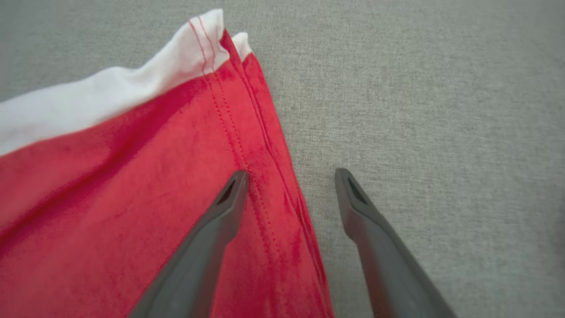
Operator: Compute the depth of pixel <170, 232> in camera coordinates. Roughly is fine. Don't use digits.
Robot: Ten centimetres
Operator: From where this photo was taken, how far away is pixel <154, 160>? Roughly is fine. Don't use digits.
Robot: Eleven centimetres
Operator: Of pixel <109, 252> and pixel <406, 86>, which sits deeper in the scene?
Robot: Pixel <406, 86>
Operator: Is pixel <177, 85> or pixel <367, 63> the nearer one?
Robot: Pixel <177, 85>
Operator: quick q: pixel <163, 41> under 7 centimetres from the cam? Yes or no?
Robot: No
